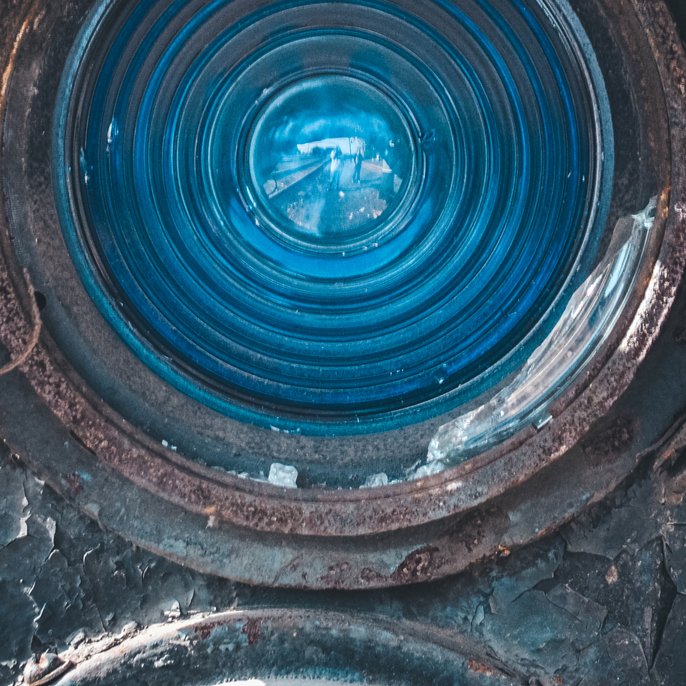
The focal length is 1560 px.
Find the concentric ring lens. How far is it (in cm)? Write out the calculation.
Position in the image: (329, 155)
Edge pixels: (71, 242), (596, 67)
Span in the image = sqrt((596 - 71)^2 + (242 - 67)^2) = 553 px
Real span: about 13.8 cm
Depth = focal length * real span / span in the image = 1560 * 13.8 / 553 = 38.9 cm
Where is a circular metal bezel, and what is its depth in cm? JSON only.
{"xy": [142, 407], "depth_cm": 38.5}
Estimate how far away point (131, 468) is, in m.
0.380
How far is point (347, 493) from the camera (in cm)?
37.9
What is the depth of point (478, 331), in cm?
39.5
